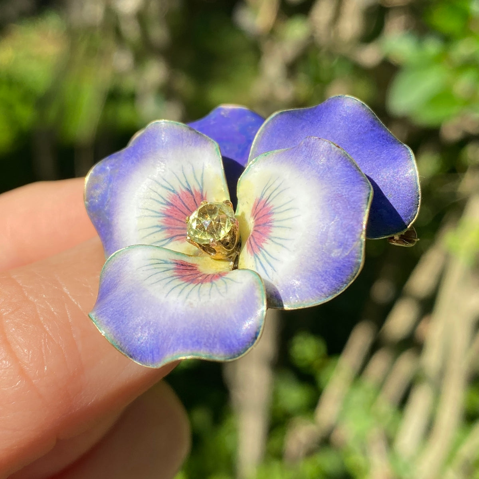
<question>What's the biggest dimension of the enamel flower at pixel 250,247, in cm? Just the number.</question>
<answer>3.2</answer>
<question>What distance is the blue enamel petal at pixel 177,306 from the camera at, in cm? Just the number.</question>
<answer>6.3</answer>
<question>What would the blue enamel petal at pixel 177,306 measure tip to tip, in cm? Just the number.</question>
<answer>1.5</answer>
